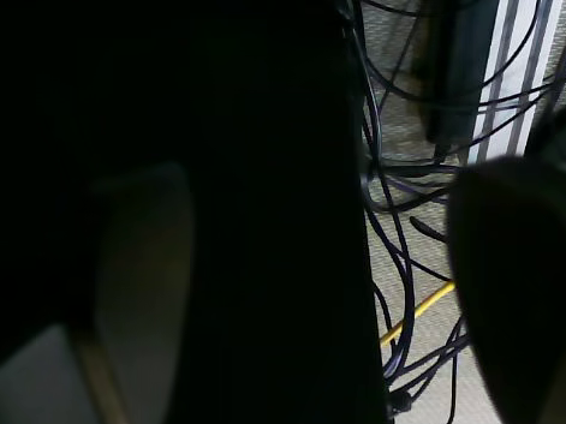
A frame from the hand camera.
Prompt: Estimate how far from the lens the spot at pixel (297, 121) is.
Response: 41 cm

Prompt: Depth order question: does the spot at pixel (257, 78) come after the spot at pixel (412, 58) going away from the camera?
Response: No

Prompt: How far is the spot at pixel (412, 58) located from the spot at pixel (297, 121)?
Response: 27 cm

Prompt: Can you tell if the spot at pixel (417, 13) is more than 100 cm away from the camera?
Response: No

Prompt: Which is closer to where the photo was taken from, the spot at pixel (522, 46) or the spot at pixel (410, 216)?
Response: The spot at pixel (522, 46)

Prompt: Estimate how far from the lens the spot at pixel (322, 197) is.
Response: 35 cm

